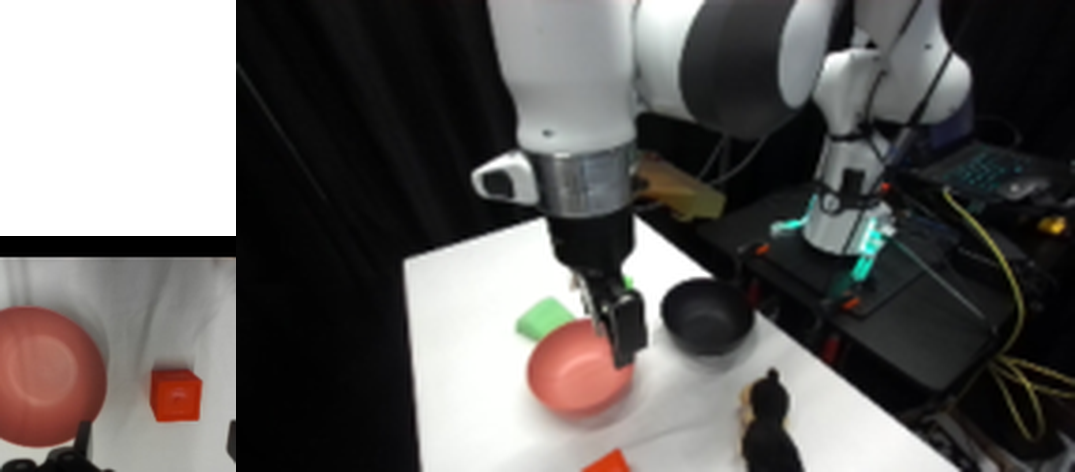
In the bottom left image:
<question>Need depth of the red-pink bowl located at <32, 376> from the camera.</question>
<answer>Roughly 0.353m.</answer>
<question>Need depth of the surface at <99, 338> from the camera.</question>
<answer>Roughly 0.350m.</answer>
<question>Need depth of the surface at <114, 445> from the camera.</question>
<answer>Roughly 0.378m.</answer>
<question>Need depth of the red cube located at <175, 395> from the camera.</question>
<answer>Roughly 0.315m.</answer>
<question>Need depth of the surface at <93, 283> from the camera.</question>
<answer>Roughly 0.339m.</answer>
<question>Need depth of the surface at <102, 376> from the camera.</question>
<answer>Roughly 0.310m.</answer>
